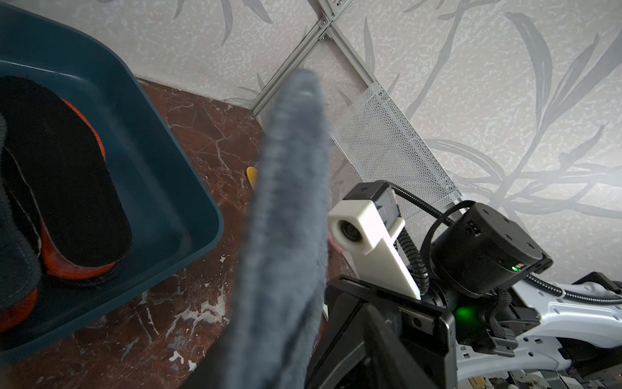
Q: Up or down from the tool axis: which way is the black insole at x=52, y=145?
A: up
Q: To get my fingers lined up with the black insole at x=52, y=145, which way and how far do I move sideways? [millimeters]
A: 287 millimeters left
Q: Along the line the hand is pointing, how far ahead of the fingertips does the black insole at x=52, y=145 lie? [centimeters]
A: 17.8 centimeters
